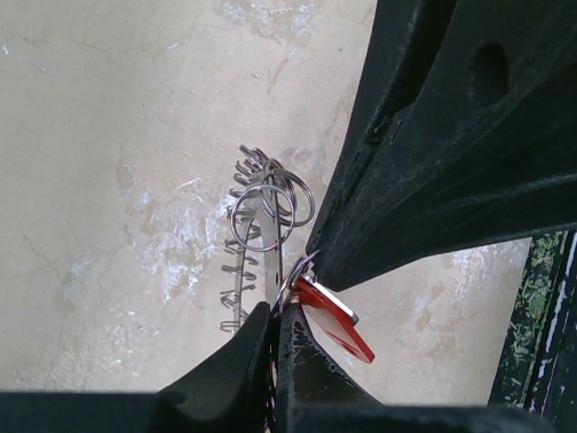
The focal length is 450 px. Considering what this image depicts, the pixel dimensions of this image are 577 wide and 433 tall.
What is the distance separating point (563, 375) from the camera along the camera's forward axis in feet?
1.094

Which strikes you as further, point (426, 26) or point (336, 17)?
point (336, 17)

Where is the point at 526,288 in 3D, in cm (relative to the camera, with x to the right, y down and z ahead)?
(19.0, 5.7, 34.5)

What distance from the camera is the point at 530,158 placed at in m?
0.092

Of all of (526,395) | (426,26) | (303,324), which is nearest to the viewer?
(426,26)

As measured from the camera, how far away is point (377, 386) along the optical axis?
344 mm

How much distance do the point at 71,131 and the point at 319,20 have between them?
0.736 feet

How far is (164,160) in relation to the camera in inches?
14.52

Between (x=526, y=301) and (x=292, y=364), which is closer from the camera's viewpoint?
(x=292, y=364)

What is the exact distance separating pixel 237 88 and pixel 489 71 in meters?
0.324

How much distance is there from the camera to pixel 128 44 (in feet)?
1.244

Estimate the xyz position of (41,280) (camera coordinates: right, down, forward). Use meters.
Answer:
(-0.201, 0.052, 0.366)

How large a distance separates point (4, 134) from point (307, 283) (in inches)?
14.10

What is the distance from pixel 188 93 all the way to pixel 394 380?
28.5cm

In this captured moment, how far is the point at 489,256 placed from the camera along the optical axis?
34.8 cm

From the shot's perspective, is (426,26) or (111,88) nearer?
(426,26)

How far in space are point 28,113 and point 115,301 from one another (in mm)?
173

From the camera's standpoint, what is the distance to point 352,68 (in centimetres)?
36.7

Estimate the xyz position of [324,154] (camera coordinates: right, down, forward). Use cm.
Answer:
(2.9, -5.0, 36.2)

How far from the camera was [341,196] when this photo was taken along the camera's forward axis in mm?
109

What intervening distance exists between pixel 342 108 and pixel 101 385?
11.69 inches

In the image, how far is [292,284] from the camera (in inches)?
5.21

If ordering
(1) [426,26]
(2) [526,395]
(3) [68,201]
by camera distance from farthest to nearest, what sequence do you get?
(3) [68,201], (2) [526,395], (1) [426,26]
